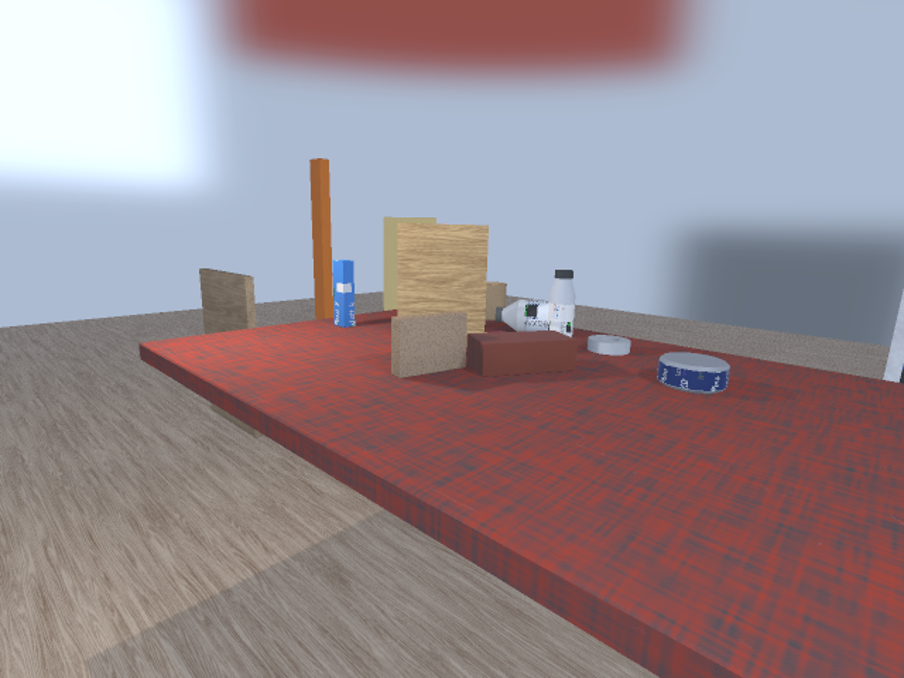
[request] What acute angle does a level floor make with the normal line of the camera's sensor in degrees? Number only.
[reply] 13
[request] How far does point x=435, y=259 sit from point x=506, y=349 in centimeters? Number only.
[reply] 28.9
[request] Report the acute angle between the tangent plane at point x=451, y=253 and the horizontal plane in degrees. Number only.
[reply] 90
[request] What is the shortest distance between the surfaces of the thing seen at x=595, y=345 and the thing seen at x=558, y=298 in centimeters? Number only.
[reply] 3.0
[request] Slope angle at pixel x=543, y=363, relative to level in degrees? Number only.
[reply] 90
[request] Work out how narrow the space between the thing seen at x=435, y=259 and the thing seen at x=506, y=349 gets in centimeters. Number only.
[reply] 17.7
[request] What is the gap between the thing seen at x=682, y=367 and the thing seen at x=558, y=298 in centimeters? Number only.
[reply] 16.6
